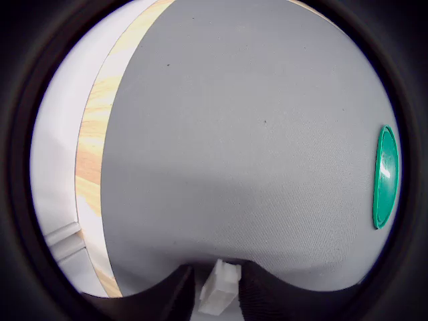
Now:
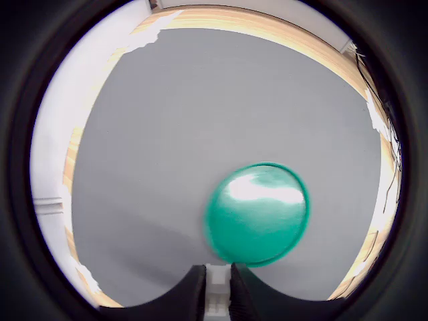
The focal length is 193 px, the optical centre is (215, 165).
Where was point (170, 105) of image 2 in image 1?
[316, 52]
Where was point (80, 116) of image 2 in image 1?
[114, 64]
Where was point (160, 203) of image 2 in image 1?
[343, 187]
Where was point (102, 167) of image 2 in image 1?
[214, 140]
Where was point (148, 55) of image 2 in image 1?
[236, 0]
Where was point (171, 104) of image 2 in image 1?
[315, 51]
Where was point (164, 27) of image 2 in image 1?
out of view
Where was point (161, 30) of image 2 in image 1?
out of view
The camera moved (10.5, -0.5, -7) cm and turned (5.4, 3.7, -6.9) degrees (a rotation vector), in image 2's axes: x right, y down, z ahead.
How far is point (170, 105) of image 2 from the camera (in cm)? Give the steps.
In image 1: (316, 52)
Lens distortion: too large to triangulate
Depth by eye ≈ 15.3 cm
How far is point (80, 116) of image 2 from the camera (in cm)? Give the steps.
In image 1: (114, 64)
Lens distortion: too large to triangulate
Depth by eye ≈ 15.6 cm
